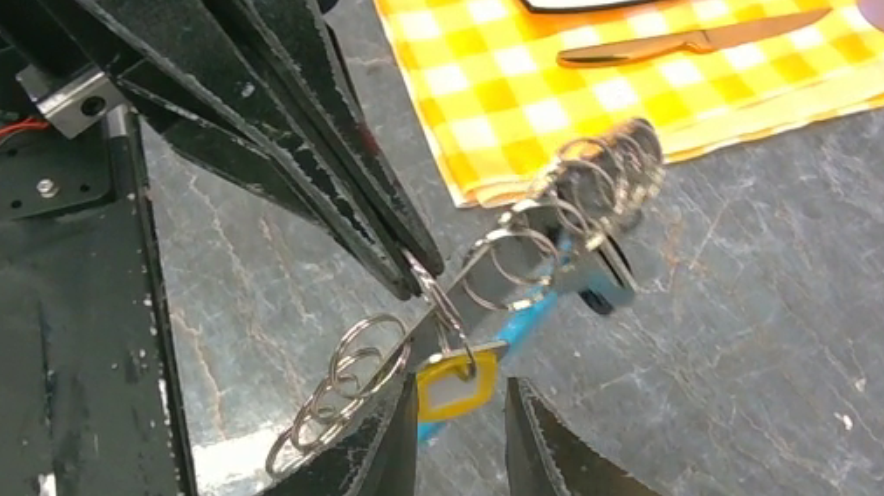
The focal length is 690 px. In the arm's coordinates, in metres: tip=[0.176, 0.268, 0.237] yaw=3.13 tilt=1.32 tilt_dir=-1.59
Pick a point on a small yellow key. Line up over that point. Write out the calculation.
Small yellow key: at (451, 392)
Going straight down, the gripper lands at: (459, 412)
Error right in the image ~ -0.002 m
Error up in the image ~ 0.005 m
Image right, in the arm's axes = (cos(yaw), sin(yaw)) = (cos(3.13), sin(3.13)) = (-1.000, 0.012)
Image up, in the arm's axes = (-sin(yaw), cos(yaw)) = (-0.012, -1.000)
Move = error right * image right + error up * image up = -0.002 * (-1.000, 0.012) + 0.005 * (-0.012, -1.000) = (0.002, -0.005) m
Goal = tip + move = (0.176, 0.268) + (0.002, -0.005) = (0.178, 0.263) m
Distance to move = sqrt(0.002**2 + (-0.005)**2) = 0.005 m
Lined up before moving (within 0.02 m)? 0.005 < 0.02, so yes
